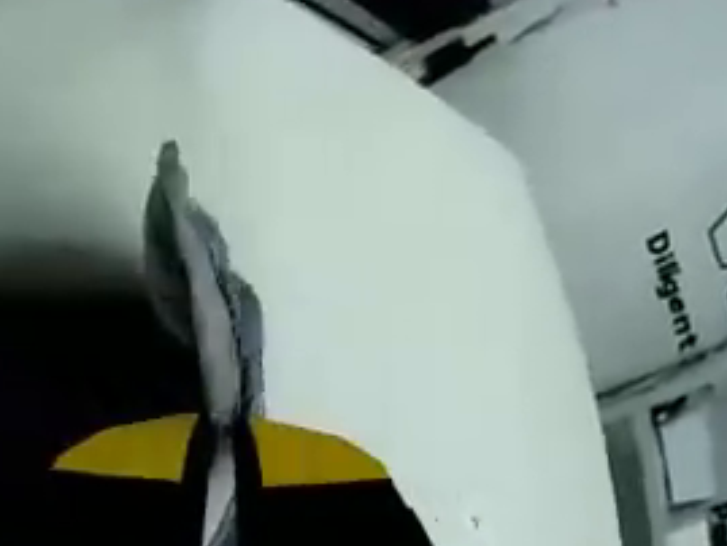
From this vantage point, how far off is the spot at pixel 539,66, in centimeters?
251.6 centimeters.
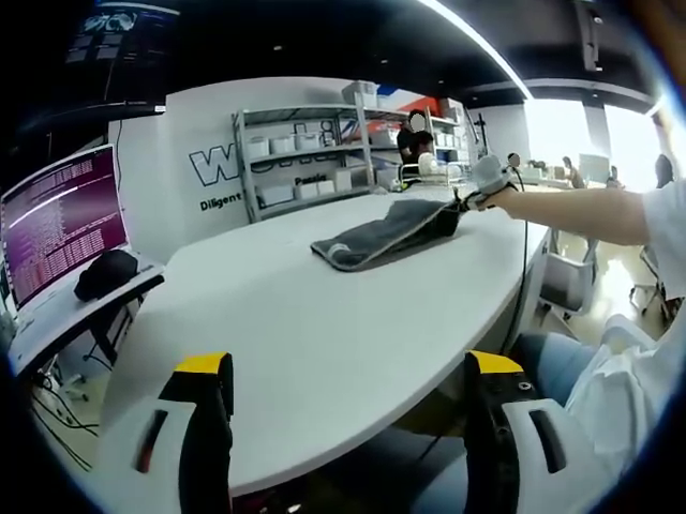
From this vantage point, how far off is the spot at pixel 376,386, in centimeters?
17.3 centimeters.
